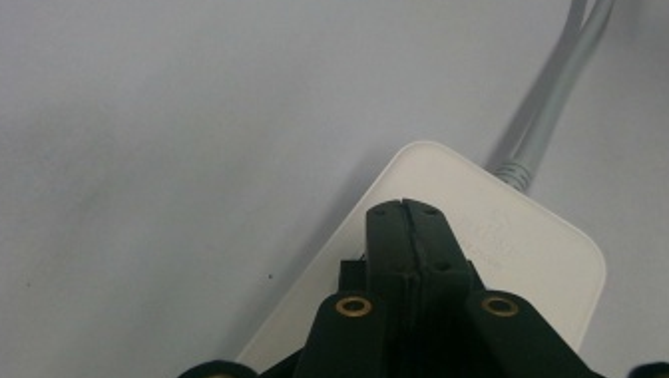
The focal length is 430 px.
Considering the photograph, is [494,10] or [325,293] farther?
[494,10]

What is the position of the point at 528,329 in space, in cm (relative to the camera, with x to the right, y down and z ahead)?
(2.9, 2.1, 6.2)

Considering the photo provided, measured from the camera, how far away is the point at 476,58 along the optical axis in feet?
0.627

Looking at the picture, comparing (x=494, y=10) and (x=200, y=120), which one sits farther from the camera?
(x=494, y=10)

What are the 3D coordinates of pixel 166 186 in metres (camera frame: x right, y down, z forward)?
(-0.057, -0.001, 0.152)

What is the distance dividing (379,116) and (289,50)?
0.048 m

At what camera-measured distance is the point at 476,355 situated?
6.3 centimetres

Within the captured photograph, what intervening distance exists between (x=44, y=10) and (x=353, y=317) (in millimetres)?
190

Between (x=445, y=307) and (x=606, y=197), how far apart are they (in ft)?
0.413

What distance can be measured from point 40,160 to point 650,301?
0.716 ft

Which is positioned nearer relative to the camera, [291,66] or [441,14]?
[291,66]

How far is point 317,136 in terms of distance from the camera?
166 mm

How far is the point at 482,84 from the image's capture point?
0.606 ft

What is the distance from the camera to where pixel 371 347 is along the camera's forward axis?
2.36 inches

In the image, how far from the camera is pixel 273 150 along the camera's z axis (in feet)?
0.532

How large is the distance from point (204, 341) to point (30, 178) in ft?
0.268

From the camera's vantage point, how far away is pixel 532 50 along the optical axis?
19.7 centimetres

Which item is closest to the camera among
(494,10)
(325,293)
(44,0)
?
(325,293)

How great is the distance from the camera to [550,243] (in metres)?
0.120

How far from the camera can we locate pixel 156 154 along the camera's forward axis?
15.8 cm

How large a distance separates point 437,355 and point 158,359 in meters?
0.089

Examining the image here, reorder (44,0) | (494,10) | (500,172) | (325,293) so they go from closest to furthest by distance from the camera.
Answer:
(325,293)
(500,172)
(44,0)
(494,10)

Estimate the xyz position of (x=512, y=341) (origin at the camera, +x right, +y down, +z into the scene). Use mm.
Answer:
(25, 22, 59)
